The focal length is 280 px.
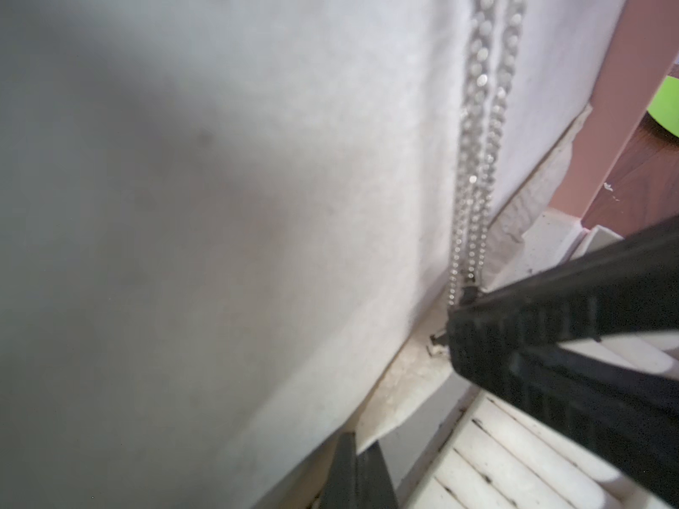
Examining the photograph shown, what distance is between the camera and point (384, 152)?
0.05 metres

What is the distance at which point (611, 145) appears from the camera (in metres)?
0.16

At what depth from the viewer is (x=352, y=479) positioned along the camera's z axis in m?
0.07

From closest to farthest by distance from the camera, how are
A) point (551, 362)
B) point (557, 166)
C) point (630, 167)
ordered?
point (551, 362) < point (557, 166) < point (630, 167)

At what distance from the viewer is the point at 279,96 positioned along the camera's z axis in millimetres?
35

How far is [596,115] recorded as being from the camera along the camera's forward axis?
162mm

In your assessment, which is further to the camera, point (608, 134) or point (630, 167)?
point (630, 167)

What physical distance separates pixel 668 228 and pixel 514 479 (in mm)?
146

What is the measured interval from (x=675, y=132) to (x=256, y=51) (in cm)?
40.3

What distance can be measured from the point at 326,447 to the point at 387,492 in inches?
1.31

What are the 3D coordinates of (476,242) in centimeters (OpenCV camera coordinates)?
(3.9, -0.3, 8.0)

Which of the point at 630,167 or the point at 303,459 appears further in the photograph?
the point at 630,167

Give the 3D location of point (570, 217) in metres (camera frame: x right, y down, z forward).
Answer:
(0.160, -0.024, 0.192)

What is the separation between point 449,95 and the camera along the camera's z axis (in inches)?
2.05

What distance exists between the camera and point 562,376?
6.4 cm

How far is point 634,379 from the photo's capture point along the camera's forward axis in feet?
0.18

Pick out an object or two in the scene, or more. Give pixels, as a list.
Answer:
- silvery jewelry chain [480,132]

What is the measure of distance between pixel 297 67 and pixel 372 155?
1.6 centimetres
